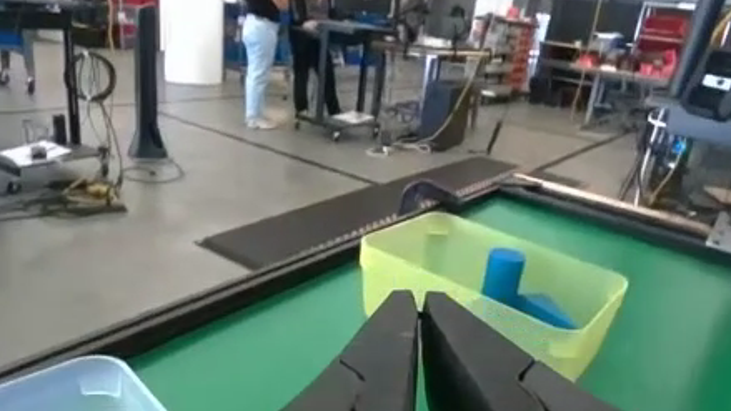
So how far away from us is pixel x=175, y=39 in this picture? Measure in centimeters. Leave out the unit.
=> 478
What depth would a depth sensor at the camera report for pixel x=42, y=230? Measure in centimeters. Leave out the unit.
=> 238
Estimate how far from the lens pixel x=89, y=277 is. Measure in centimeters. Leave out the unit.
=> 204
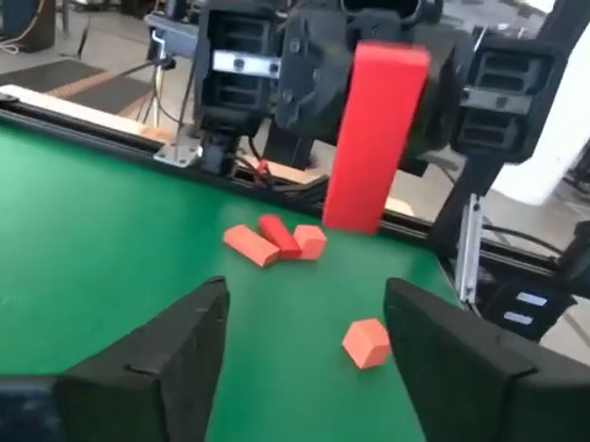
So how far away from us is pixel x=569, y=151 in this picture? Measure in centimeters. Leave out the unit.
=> 370
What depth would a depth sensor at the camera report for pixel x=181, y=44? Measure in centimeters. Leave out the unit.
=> 92
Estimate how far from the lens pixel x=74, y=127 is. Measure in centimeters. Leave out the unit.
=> 58
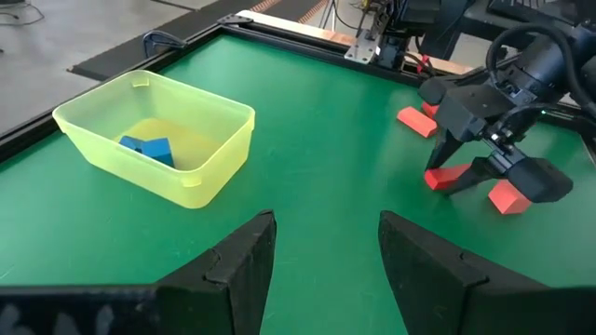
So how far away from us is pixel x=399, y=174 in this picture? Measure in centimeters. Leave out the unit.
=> 40
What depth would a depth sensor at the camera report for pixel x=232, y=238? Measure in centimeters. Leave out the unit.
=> 8
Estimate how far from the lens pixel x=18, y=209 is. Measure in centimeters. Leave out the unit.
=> 30
